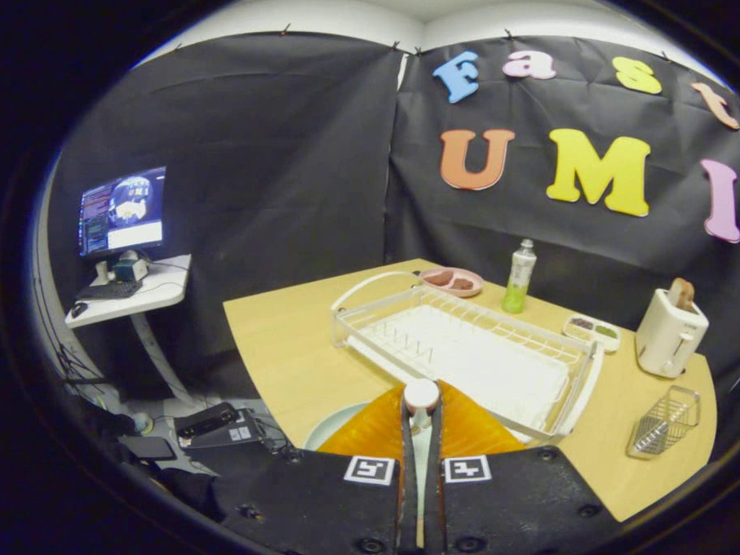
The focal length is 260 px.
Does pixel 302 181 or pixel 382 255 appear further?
pixel 382 255

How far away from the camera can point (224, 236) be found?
0.816 m

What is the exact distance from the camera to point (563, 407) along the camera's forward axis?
0.845ft

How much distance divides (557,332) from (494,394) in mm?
339

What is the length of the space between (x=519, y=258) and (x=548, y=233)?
0.821 feet

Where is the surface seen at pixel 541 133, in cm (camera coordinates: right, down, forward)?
(53.3, -56.9, 60.5)

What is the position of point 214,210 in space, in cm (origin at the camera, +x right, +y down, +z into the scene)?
(-55.3, -25.9, 76.7)

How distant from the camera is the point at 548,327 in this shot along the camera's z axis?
20.97 inches

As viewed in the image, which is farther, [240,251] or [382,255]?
[382,255]

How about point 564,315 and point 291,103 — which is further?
point 291,103

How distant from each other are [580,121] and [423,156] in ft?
2.151

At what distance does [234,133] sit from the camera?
687 millimetres

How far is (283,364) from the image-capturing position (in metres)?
0.419

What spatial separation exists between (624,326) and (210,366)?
154.9cm

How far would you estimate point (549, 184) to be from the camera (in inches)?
25.22

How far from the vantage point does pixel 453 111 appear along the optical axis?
2.704ft

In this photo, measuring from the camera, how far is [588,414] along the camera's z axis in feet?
0.776

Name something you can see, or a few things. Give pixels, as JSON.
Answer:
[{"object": "plate", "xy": [330, 427]}, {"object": "spoon", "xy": [421, 395]}]
